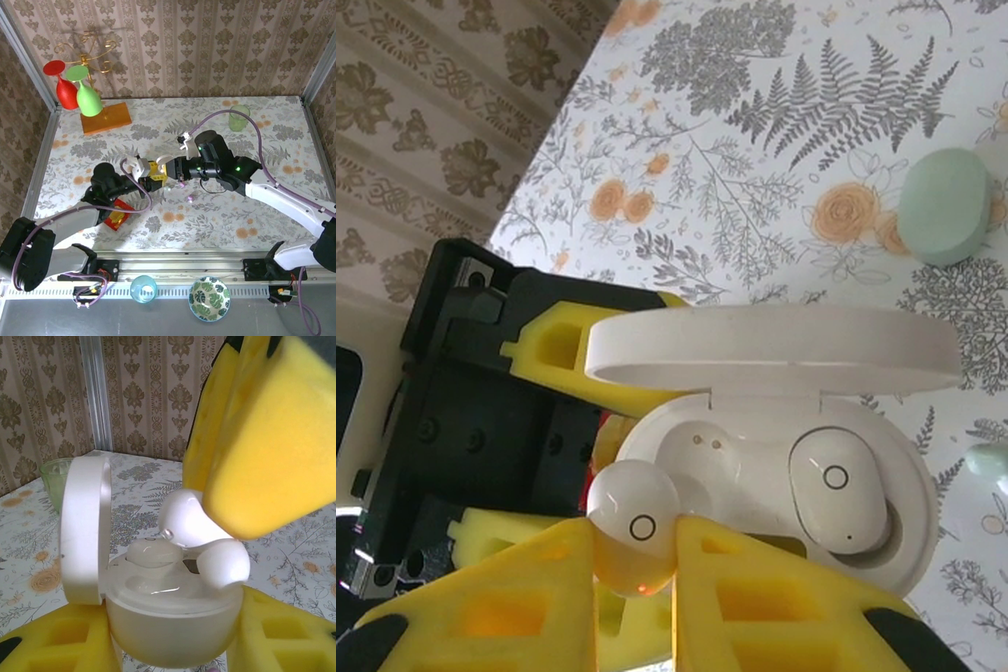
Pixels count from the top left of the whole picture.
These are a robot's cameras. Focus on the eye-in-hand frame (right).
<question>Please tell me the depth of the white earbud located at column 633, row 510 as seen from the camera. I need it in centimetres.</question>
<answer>8.7 cm, roughly.</answer>
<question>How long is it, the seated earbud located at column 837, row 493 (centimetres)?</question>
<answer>2.1 cm or so.</answer>
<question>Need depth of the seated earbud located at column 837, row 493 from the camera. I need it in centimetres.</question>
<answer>Roughly 9.6 cm.</answer>
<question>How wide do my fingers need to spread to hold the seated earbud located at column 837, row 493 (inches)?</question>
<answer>0.6 in, roughly.</answer>
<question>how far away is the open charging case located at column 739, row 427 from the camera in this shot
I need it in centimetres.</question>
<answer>It's about 10.6 cm away.</answer>
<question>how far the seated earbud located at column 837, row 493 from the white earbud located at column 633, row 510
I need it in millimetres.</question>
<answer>Estimated: 36 mm.</answer>
